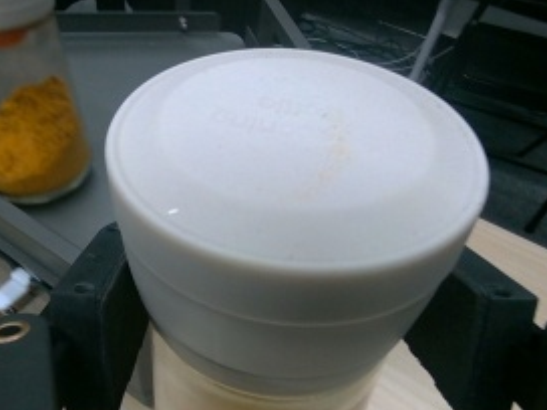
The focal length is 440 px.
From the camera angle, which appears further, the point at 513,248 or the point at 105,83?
the point at 513,248

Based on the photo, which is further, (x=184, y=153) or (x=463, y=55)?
(x=463, y=55)

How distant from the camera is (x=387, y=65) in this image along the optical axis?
81.85 inches

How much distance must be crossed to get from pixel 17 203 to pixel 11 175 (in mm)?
22

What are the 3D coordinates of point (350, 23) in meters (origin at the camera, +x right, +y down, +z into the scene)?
(0.390, -0.935, 2.326)

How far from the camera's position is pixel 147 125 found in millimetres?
66

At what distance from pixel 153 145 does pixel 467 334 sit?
0.059 meters

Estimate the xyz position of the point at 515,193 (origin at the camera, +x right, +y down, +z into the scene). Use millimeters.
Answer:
(836, -37, 1610)

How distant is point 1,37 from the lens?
0.567ft

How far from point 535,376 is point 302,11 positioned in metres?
2.456

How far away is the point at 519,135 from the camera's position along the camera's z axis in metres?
1.834

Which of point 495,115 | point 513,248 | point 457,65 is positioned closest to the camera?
point 513,248

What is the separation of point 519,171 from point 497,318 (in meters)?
1.856

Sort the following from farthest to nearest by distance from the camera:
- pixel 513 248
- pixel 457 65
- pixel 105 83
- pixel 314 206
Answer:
pixel 457 65, pixel 513 248, pixel 105 83, pixel 314 206

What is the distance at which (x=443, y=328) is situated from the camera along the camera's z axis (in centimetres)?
8.2

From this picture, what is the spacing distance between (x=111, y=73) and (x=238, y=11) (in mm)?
1748

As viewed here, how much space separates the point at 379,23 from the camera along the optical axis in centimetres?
232.9

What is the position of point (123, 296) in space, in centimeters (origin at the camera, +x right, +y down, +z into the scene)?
(-2.6, 1.6, 7.4)

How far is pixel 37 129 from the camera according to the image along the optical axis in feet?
0.672

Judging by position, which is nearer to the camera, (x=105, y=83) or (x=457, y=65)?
(x=105, y=83)

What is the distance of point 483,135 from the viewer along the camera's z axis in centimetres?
178.7

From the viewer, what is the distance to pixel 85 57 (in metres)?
0.365
